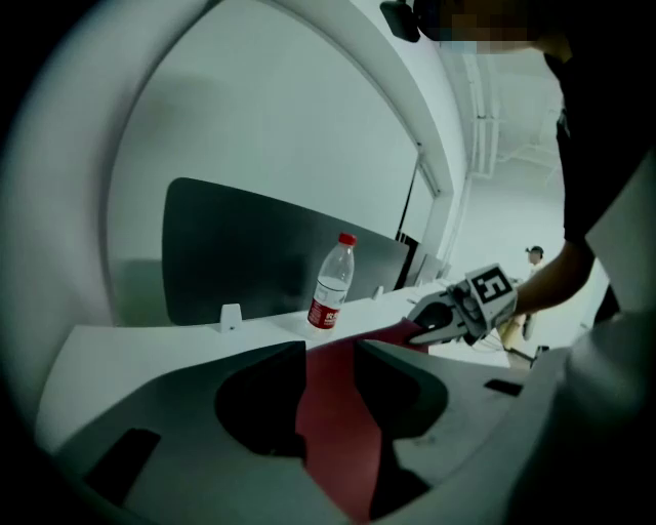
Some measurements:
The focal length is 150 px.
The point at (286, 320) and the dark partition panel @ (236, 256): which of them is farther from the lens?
The point at (286, 320).
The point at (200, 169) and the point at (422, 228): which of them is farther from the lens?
The point at (422, 228).
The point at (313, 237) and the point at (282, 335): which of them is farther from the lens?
The point at (313, 237).
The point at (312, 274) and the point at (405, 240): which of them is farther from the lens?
The point at (405, 240).
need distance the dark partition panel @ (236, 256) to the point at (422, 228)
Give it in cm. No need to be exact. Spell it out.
One hundred sixty-eight centimetres.
